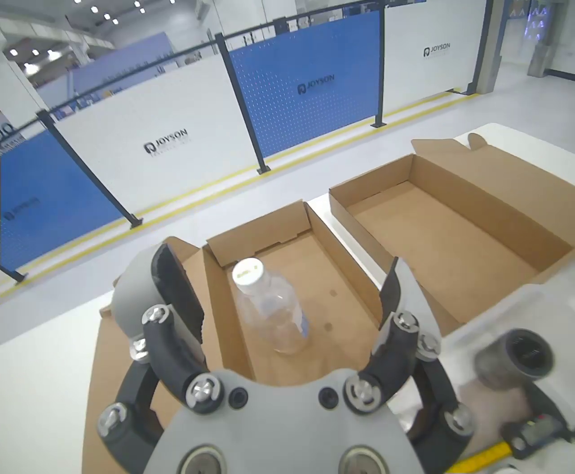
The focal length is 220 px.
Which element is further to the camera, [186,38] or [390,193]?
[186,38]

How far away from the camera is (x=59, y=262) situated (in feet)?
6.890

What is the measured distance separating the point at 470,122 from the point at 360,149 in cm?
114.7

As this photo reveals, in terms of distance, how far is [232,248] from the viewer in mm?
423

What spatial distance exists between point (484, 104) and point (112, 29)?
410.0 cm

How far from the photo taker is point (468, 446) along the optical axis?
0.202 m

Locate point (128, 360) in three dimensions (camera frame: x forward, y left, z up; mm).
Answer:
(335, 251, -184)

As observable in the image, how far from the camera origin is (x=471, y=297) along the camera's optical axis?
0.304 metres

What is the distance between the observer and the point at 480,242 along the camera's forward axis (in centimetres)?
35.4

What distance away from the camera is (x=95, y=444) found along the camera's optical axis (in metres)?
0.272

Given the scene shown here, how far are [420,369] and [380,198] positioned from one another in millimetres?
460

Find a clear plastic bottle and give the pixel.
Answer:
(270, 309)

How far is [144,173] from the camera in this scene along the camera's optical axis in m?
2.009

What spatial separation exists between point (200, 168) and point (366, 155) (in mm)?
1673

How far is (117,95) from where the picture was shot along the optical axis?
5.176 feet

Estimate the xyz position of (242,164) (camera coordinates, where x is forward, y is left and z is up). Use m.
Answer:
(2.314, 0.437, 0.893)

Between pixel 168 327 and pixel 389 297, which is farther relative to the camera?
pixel 389 297

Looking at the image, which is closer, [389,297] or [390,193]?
[389,297]
